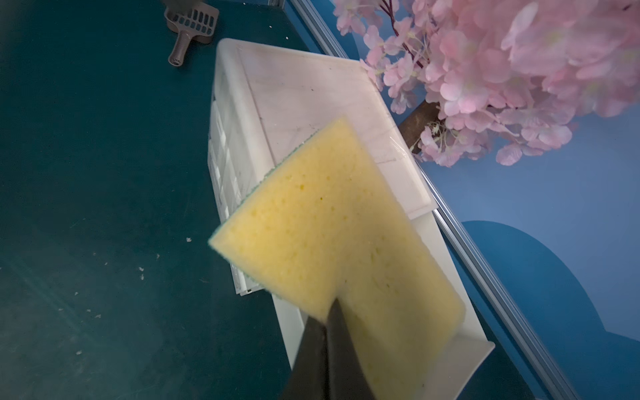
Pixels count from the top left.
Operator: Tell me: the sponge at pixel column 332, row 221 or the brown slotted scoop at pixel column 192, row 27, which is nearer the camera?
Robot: It's the sponge.
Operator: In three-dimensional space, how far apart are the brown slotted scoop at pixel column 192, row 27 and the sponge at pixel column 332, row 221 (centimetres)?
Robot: I'd say 57.0 cm.
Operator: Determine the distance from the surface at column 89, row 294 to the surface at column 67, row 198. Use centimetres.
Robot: I'd say 11.9 cm.
